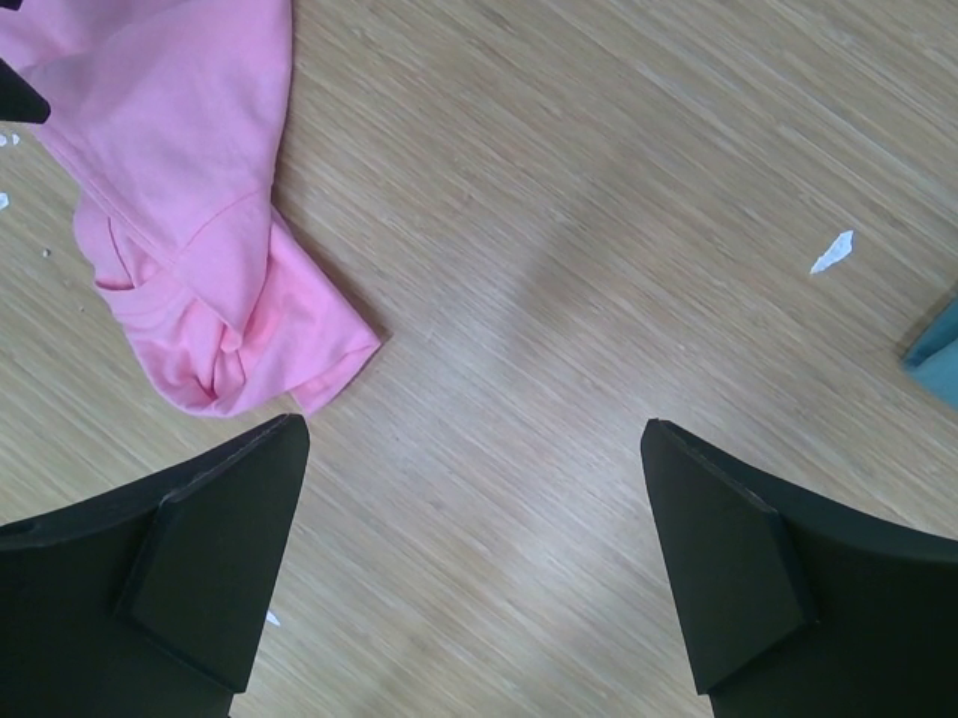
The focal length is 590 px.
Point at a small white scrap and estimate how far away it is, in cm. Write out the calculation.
Pixel: (840, 250)
Edges: (816, 272), (852, 236)
Size in pixels = √((852 − 816)² + (272 − 236)²) = 51 px
Physical size ≈ 2.6 cm
Depth = focal length × physical size ÷ size in pixels = 590 × 2.6 ÷ 51 = 30.1 cm
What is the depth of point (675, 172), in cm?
32.7
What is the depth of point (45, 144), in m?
0.356
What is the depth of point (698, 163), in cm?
32.4
